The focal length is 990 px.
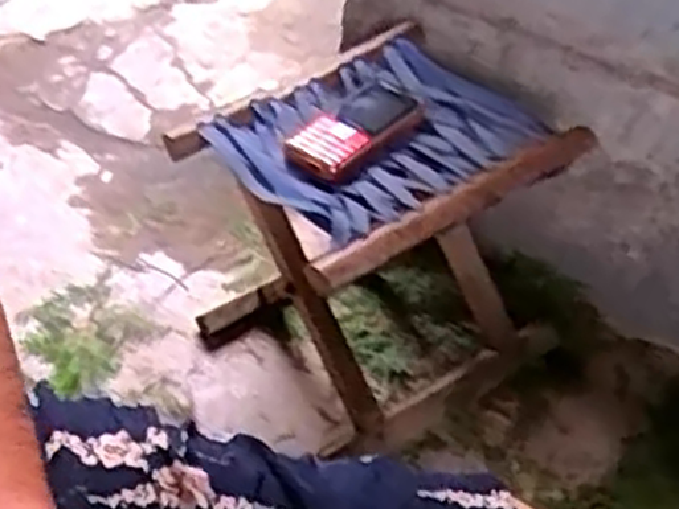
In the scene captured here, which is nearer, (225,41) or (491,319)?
(491,319)

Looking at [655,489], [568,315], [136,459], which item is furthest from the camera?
[568,315]

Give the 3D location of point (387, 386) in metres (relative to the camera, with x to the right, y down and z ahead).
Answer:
(0.043, 0.122, 0.921)

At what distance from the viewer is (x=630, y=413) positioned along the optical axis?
35.03 inches

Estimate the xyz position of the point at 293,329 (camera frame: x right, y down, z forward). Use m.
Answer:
(-0.045, 0.072, 0.951)

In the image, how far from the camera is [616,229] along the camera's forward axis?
0.91 meters

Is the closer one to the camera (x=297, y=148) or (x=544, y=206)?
(x=297, y=148)

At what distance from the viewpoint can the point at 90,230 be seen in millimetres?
1052

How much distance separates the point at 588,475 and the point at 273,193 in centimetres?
37.0

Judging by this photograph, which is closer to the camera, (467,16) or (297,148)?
(297,148)

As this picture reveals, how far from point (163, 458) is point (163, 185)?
693mm

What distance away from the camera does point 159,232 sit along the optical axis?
3.471ft

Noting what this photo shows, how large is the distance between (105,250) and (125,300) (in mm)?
77

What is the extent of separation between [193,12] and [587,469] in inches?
32.62

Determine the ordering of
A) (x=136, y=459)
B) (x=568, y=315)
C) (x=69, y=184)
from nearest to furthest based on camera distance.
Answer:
(x=136, y=459) → (x=568, y=315) → (x=69, y=184)

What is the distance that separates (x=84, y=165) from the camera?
3.670 ft

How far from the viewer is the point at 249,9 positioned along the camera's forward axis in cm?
137.7

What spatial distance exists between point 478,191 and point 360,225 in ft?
0.30

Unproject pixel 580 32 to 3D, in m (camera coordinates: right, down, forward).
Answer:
(0.199, -0.185, 0.843)

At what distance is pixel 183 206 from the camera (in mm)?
1083

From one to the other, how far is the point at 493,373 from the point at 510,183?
0.694 feet

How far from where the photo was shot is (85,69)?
1252mm

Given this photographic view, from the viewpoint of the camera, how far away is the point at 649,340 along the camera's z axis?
0.95 metres
